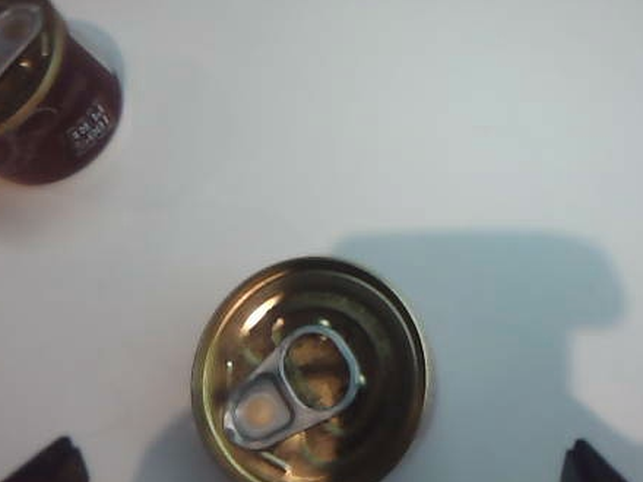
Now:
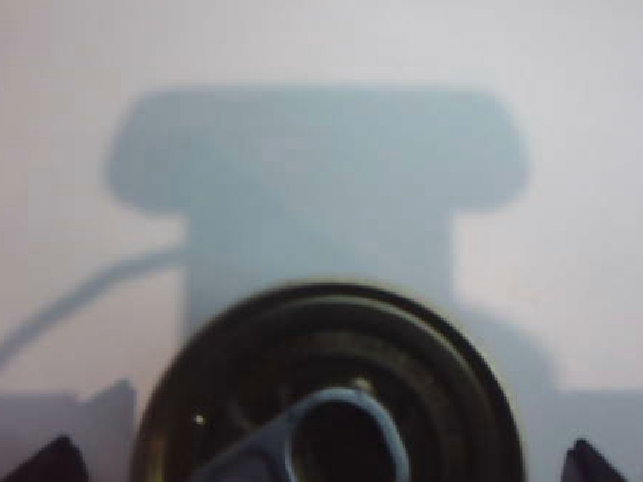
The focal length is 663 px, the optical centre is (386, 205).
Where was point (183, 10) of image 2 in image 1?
[337, 105]
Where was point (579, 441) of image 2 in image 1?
on the gripper
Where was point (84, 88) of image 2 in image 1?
[275, 158]
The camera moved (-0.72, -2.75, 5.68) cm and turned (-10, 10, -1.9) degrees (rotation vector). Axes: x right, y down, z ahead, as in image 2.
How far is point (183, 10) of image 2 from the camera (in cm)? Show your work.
Same point in image 1: (337, 105)
Lens distortion: small
Corrected for the turn = (337, 105) rotated by (10, -10, 1.9) degrees = (218, -27)
Parallax in y = -27 - 10 = -37 px
Pixels from centre = -27 - 205 = -232 px
Depth = (focal length × move down - pixels from centre × move ahead) / parallax = (663 × (-2.75) - (-232) × 5.68) / (-37) = (-1823.25 - (-1317.76)) / (-37) = -505.49 / (-37) = 13.7 cm
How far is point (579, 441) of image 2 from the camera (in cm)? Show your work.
Same point in image 1: it moves with the camera, so can't triangulate
Depth by eye ≈ 12.3 cm
